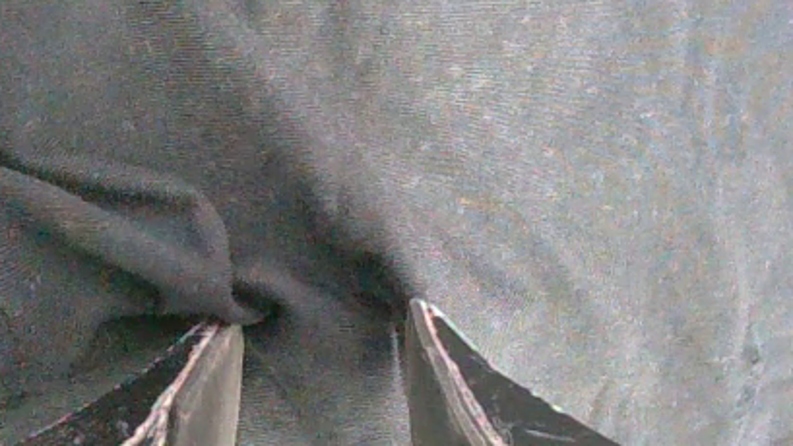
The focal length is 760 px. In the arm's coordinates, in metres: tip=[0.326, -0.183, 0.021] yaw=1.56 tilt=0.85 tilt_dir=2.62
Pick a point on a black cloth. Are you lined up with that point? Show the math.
Black cloth: pixel (86, 55)
Where the gripper would land if lowered vertically: (301, 318)
Offset right in the image ~ -0.040 m
Offset up in the image ~ 0.052 m
Image right, in the arm's axes = (cos(yaw), sin(yaw)) = (cos(1.56), sin(1.56)) = (0.011, 1.000)
Image up, in the arm's axes = (-sin(yaw), cos(yaw)) = (-1.000, 0.011)
Move = offset right * image right + offset up * image up = -0.040 * (0.011, 1.000) + 0.052 * (-1.000, 0.011) = (-0.052, -0.039) m
New position = tip + move = (0.326, -0.183) + (-0.052, -0.039) = (0.274, -0.222) m
Length of the move = sqrt((-0.052)**2 + (-0.039)**2) = 0.065 m
Lined up (within 0.02 m)? 0.065 >= 0.02, so no
